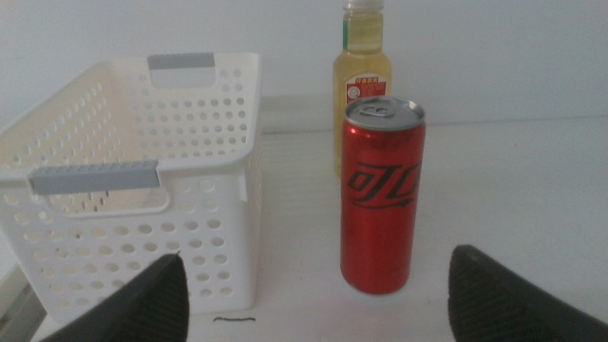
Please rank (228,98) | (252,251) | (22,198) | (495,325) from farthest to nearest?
(228,98), (252,251), (22,198), (495,325)

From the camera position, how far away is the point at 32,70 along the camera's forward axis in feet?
1.866

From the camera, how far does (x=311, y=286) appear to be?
1.188ft

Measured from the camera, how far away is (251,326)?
328 millimetres

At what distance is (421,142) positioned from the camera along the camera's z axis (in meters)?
0.277

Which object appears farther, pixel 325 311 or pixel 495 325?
pixel 325 311

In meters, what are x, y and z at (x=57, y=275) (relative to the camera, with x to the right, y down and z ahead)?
(-0.172, 0.070, 0.296)

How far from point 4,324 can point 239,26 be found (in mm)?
407

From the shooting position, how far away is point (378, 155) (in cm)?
27.1

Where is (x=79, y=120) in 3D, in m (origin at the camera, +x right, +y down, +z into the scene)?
(-0.217, -0.050, 0.408)

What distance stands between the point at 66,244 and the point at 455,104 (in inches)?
20.67

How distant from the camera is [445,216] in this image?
438 millimetres

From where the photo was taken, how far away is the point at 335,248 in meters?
0.405

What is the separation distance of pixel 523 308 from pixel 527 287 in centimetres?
1.0

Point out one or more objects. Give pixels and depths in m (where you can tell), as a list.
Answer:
- white perforated basket (124, 191)
- red soda can (382, 194): 0.284 m
- yellow-liquid bottle (361, 86): 0.435 m

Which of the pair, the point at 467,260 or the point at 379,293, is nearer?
the point at 467,260

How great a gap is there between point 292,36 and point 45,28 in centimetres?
31.1

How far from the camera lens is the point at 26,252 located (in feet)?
0.918
